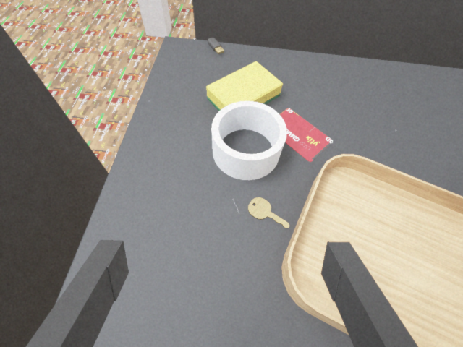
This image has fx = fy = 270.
- The roll of tape at <252, 121>: left or right of the hand?
- right
- sideways move needed to align with the sponge at <244, 87> in centimetres? A rough figure will do.
- right: 3cm
- What side-to-side motion aligns the claw with the surface at <166, 237> in centimetres? A rough figure will do.
- left: 7cm
- what's the side-to-side gap from the fingers to the card at <304, 136>
Use centimetres. A rough figure will do.
- right: 11cm
- Tell me the distance between the camera and the card at <304, 136>. Use centimetres. A rough figure will do.
- 39cm
- which closer to fingertip, the tray at <389, 242> or the plug at <215, 45>
- the tray
- Could you tell me how far to the left or right the key at <264, 211> is from the fingers in centimetres? A rough figure will do.
- right: 4cm
- left/right + up/down from the gripper's centerline to the surface at <214, 264>
Use centimetres. A rough figure will do.
- left: 1cm and down: 13cm
